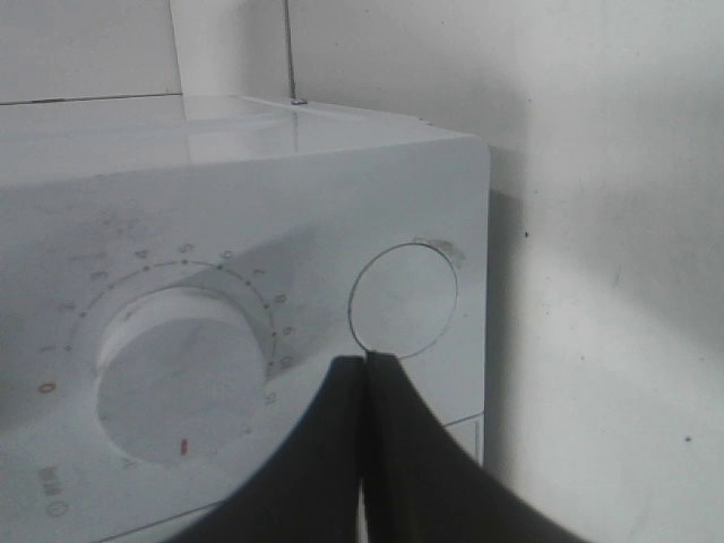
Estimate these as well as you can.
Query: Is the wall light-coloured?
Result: Yes, it's light-coloured.
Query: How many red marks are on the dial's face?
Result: There is one red mark on the dial's face.
Query: The round button at (x=404, y=300) is how far from the spot at pixel (x=672, y=489)? Roughly is fine. Reply in plain English.
Result: The Euclidean distance from the spot at pixel (x=672, y=489) to the round button at (x=404, y=300) measures 8 centimetres.
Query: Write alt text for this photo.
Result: A dark gripper points at the front of a white appliance with a round dial and a flat circular button.
